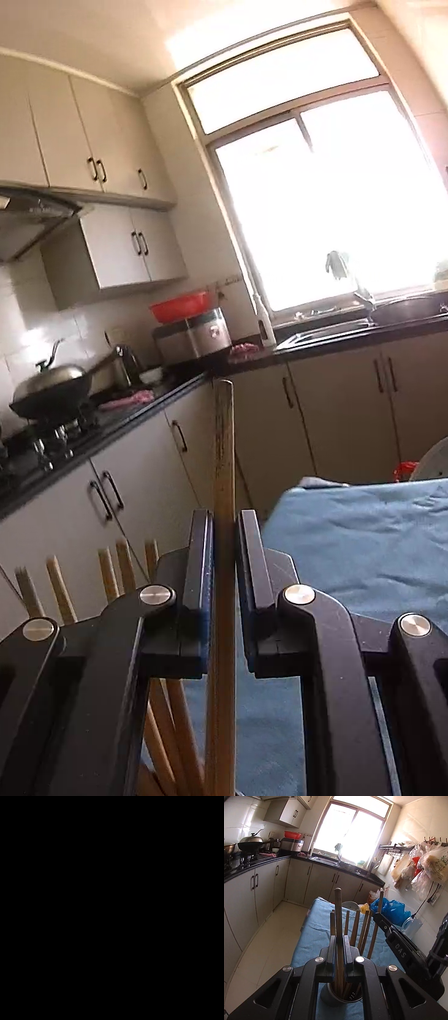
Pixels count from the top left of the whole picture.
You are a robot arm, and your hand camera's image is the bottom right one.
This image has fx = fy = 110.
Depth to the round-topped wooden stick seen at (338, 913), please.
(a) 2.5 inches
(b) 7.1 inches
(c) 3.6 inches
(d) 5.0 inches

(d)

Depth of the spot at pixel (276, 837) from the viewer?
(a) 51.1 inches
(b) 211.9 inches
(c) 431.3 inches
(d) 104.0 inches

(a)

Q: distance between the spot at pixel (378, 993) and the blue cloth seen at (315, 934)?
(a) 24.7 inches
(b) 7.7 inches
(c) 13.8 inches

(c)

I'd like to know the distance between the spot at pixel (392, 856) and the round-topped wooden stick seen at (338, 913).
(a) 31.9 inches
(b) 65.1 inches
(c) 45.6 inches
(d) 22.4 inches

(b)

